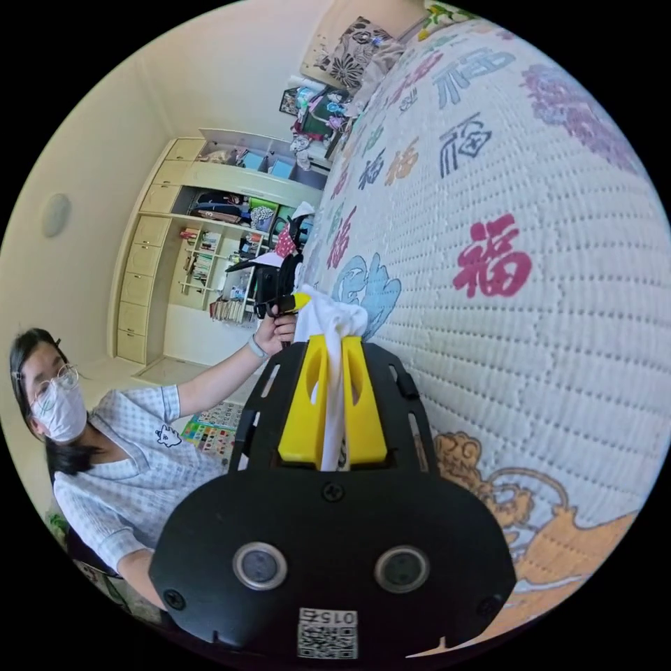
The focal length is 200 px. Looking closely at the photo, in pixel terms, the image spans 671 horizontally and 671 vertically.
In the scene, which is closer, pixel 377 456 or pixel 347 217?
pixel 377 456

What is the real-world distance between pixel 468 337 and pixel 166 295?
10.443 ft

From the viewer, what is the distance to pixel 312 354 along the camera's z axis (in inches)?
4.04

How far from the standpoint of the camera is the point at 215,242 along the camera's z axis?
2203 mm

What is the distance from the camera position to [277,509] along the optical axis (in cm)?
3.9

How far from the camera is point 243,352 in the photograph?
0.423 m

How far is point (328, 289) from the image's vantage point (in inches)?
11.52

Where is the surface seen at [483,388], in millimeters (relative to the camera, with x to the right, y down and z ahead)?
(62, 20, 66)

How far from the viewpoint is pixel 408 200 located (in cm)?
13.7

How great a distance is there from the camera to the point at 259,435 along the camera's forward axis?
0.063 metres

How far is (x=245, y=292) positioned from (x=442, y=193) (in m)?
2.501

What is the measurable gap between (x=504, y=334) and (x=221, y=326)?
306.6cm

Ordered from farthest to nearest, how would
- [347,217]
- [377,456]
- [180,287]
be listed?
[180,287] → [347,217] → [377,456]

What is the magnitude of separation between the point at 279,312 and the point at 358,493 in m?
0.347

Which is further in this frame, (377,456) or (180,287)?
(180,287)

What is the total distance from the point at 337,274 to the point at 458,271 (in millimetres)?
201

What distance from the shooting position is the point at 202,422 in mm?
1425

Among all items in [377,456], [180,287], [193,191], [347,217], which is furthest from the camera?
[180,287]

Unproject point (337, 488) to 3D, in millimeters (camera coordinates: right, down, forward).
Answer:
(1, 42, 46)

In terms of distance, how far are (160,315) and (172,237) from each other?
3.464 ft

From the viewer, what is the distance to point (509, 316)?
0.197 ft

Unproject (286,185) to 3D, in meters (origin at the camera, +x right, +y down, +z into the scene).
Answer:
(-0.579, -1.886, 1.940)

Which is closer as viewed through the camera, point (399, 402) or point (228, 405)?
point (399, 402)
